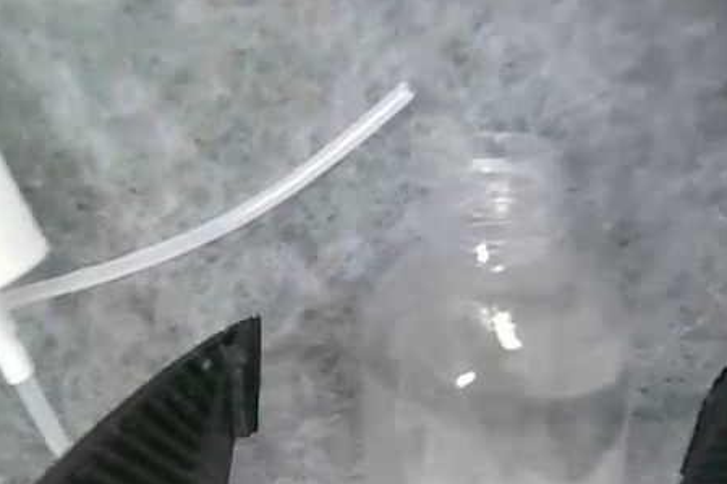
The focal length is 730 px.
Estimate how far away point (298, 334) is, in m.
0.139
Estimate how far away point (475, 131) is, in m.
0.129
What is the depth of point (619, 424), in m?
0.154
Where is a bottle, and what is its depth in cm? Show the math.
Pixel: (494, 352)
Edges: (364, 381), (624, 373)
Span in pixels = sqrt((624 - 364)^2 + (381 - 373)^2) = 260 px
Real span ≈ 5.3 cm
Distance from the camera = focal length * real span / span in pixels = 730 * 5.3 / 260 = 14.9 cm
